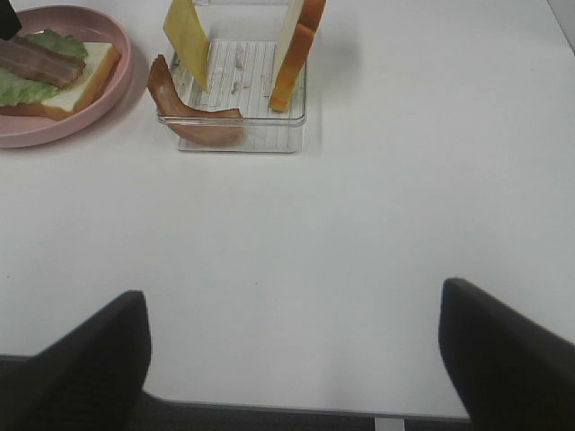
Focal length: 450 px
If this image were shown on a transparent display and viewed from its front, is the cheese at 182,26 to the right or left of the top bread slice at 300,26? Left
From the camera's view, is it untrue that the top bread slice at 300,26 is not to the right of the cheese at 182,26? Yes
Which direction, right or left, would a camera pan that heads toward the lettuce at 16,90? Left
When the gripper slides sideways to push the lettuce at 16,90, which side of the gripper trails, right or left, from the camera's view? Right
